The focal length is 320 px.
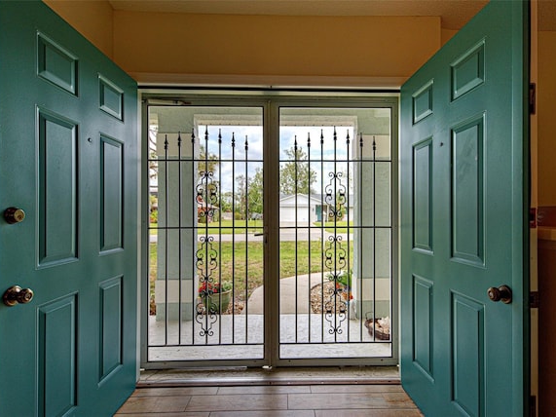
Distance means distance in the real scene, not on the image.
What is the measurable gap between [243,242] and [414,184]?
1.30m

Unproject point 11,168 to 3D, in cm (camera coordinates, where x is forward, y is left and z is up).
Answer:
(123, 101, 15)

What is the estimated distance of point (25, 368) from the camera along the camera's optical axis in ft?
4.24

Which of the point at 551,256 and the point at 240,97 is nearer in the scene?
the point at 551,256

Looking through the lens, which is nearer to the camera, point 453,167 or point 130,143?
point 453,167

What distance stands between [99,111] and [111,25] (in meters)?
0.90

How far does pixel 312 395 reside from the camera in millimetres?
2136

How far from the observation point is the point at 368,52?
228 cm

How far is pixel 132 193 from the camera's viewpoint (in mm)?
2167

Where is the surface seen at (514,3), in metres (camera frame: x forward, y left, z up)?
(1.16, -0.89, 0.77)

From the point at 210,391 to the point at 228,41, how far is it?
2469 mm

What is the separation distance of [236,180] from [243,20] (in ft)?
3.76

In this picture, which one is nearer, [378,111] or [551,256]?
[551,256]

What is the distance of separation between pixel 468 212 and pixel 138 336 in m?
2.33

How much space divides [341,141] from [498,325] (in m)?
1.60

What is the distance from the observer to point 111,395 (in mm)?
1914

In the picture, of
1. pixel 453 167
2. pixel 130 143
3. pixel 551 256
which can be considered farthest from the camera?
pixel 130 143

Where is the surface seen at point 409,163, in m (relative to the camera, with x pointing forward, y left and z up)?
(2.06, -0.87, 0.30)

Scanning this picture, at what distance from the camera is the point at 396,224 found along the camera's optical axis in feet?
7.95

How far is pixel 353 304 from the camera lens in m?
2.49

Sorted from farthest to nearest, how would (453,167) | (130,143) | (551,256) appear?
(130,143)
(453,167)
(551,256)

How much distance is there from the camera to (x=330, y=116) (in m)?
2.46

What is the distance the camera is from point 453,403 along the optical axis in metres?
1.57
